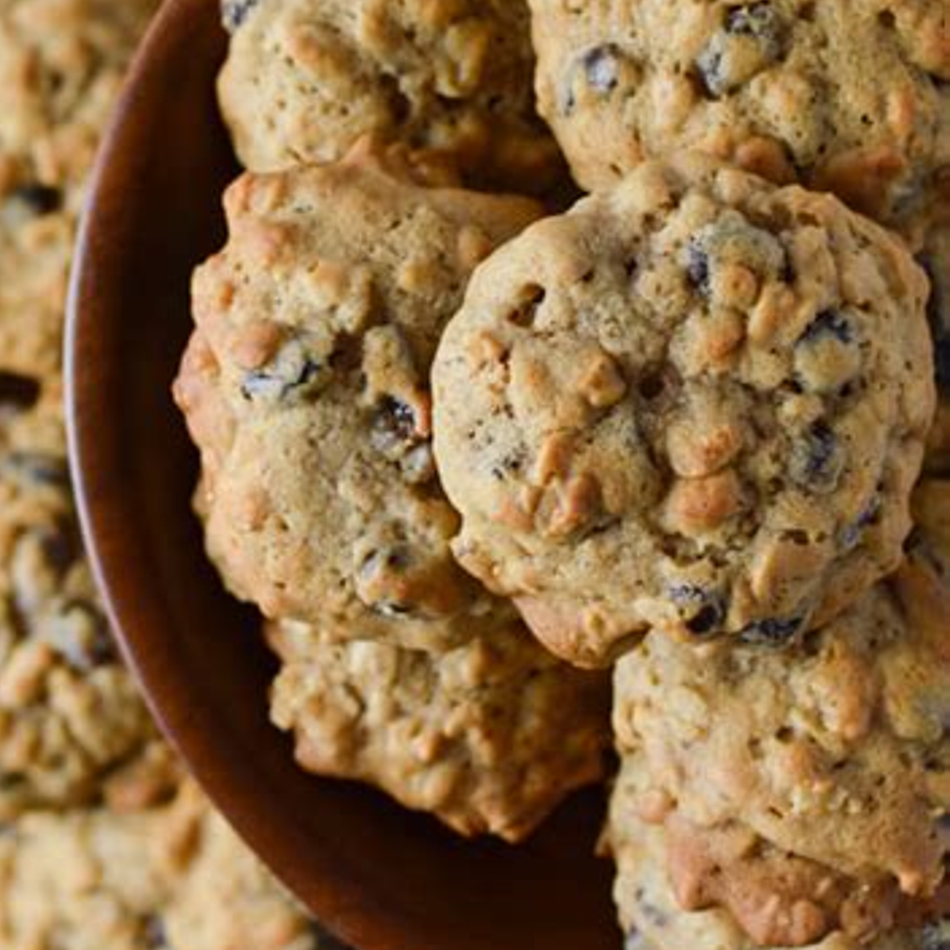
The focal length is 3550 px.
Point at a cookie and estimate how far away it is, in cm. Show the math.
Position in the image: (686, 414)
Edge pixels: (460, 554), (913, 263)
Span in pixels = √((913 − 460)² + (554 − 263)²) = 538 px
Real span ≈ 6.5 cm
Distance = focal length × real span ÷ span in pixels = 3550 × 6.5 ÷ 538 = 42.9 cm
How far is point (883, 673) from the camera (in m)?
0.449
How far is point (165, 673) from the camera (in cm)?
48.6
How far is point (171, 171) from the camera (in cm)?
49.1
